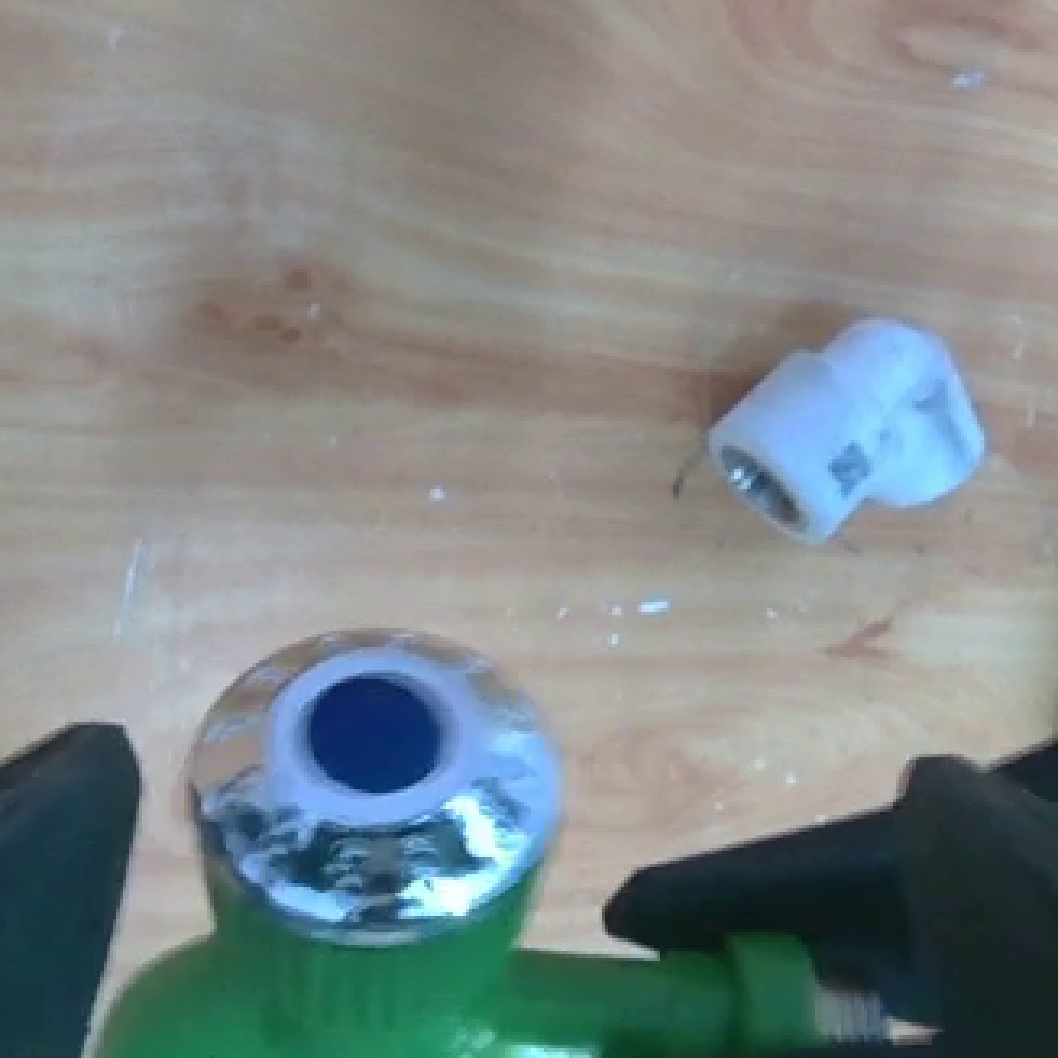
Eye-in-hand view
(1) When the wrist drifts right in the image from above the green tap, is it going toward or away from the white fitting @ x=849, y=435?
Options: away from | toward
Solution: toward
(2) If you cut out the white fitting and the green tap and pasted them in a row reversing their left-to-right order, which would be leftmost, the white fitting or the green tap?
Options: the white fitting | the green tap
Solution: the white fitting
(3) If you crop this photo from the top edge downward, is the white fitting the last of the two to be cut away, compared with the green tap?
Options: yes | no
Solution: no
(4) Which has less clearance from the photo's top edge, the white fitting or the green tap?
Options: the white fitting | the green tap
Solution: the white fitting
